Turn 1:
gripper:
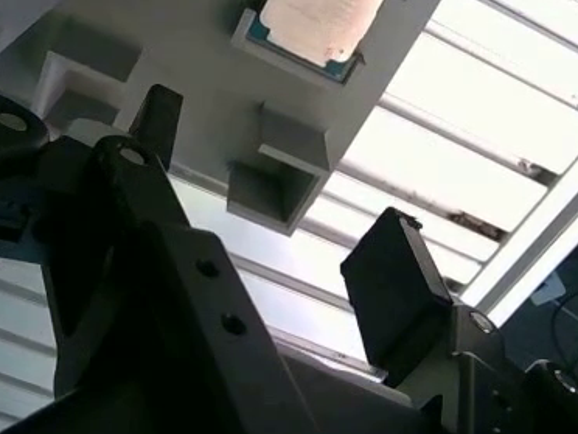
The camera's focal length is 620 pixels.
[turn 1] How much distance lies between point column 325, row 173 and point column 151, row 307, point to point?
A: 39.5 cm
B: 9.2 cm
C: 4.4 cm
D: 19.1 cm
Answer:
D: 19.1 cm
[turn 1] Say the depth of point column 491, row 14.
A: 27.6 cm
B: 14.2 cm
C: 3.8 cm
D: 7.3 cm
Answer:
A: 27.6 cm
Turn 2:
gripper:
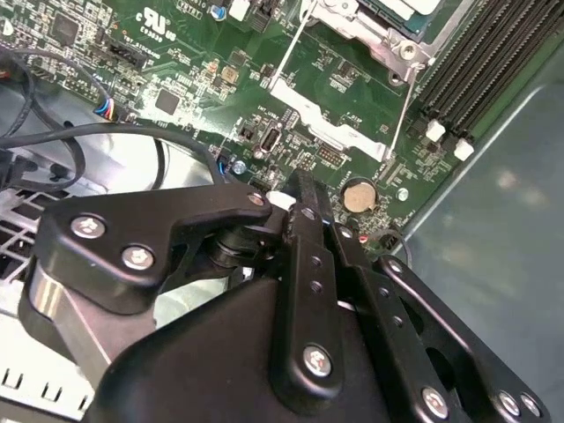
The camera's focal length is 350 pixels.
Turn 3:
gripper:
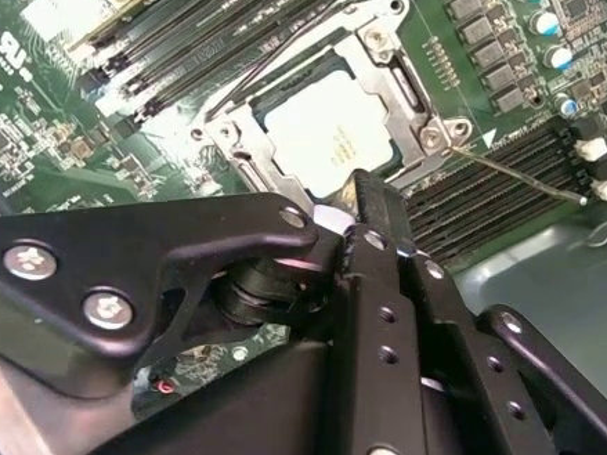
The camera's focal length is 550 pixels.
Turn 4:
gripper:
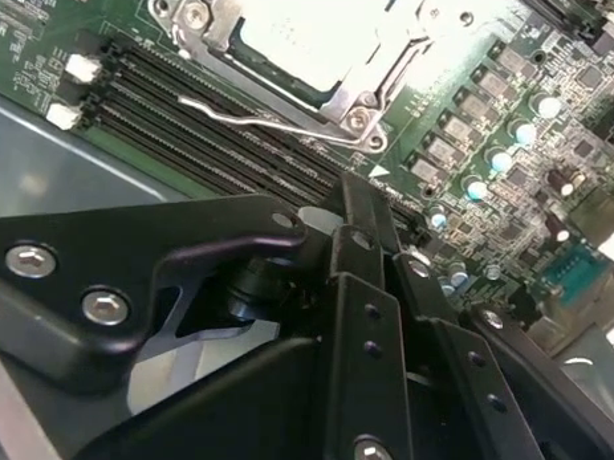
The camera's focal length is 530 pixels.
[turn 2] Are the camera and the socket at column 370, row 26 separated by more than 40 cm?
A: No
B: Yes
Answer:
A: No
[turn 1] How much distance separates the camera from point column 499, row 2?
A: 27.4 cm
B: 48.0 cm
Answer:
A: 27.4 cm
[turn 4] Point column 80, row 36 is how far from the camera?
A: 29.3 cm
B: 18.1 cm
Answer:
B: 18.1 cm
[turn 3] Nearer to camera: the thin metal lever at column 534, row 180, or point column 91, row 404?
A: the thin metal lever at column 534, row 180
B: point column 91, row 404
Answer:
B: point column 91, row 404
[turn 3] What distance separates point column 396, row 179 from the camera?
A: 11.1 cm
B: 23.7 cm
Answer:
B: 23.7 cm
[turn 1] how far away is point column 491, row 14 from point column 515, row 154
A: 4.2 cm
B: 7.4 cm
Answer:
B: 7.4 cm
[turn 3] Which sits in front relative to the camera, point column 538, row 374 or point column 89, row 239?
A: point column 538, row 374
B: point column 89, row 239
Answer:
B: point column 89, row 239
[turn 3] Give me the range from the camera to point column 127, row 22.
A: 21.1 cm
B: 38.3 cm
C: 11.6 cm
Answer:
A: 21.1 cm
